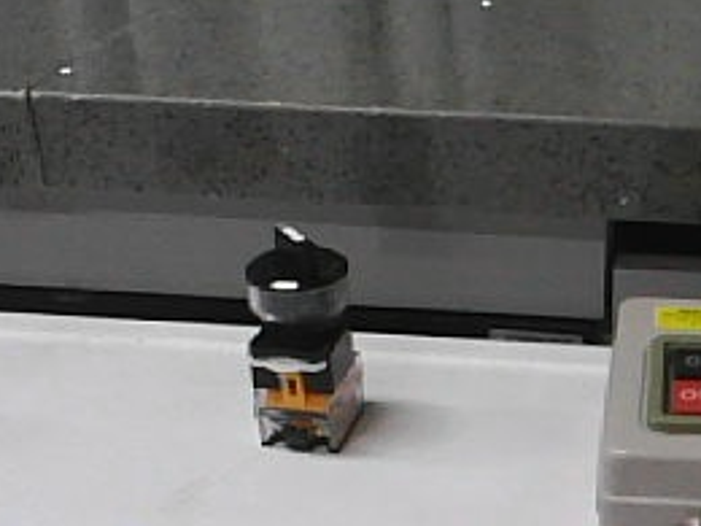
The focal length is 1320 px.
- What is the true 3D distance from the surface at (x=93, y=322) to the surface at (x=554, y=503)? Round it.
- The surface at (x=93, y=322) and the surface at (x=554, y=503) are 23 cm apart.
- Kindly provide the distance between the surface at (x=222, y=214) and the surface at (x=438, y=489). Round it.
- The surface at (x=222, y=214) and the surface at (x=438, y=489) sit about 16 cm from each other.
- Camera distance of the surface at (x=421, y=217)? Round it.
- Along the camera's viewing axis, the surface at (x=421, y=217) is 51 cm out.
